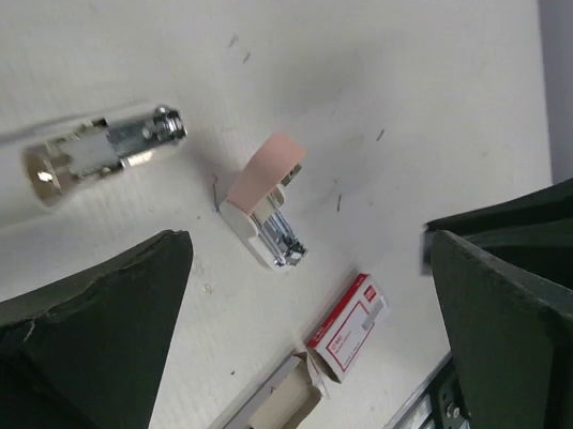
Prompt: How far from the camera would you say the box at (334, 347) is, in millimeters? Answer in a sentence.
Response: Measured from the camera, the box at (334, 347) is 277 millimeters away.

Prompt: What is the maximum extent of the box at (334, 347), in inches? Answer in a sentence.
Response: The length of the box at (334, 347) is about 2.7 inches.

